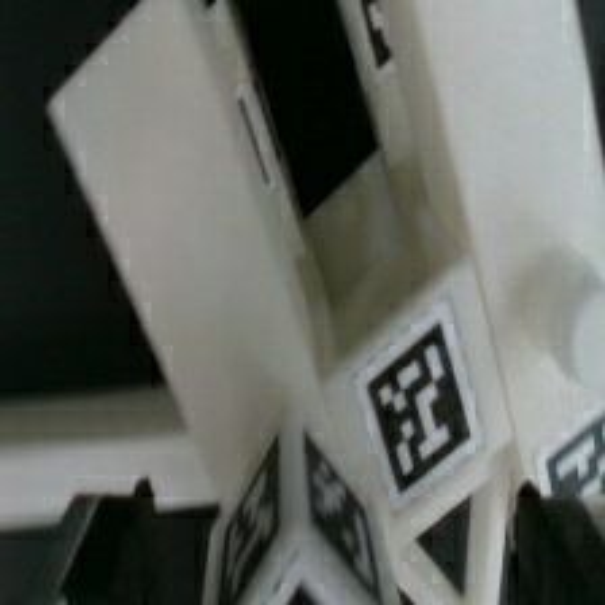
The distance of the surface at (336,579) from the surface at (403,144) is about 115 millimeters.
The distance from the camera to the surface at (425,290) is 104 millimeters.
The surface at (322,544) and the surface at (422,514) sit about 46 millimeters from each other.
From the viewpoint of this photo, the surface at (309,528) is 79 millimeters away.
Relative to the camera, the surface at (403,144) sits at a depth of 168 millimeters.
